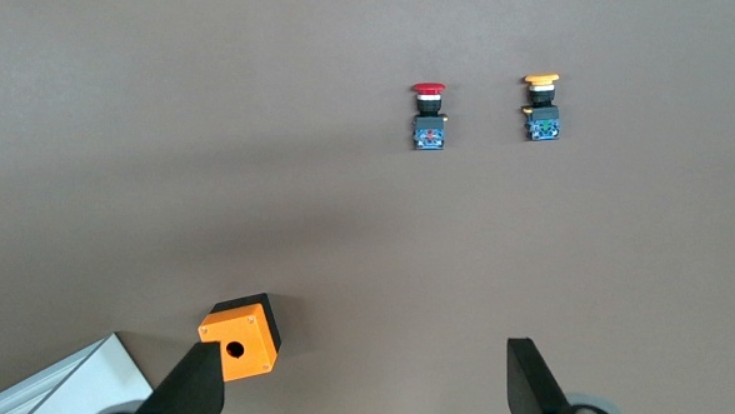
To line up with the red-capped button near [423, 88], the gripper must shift right.
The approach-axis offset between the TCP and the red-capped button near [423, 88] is 0.41 metres.
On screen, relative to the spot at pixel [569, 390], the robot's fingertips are higher.
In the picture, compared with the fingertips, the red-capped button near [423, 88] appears higher.
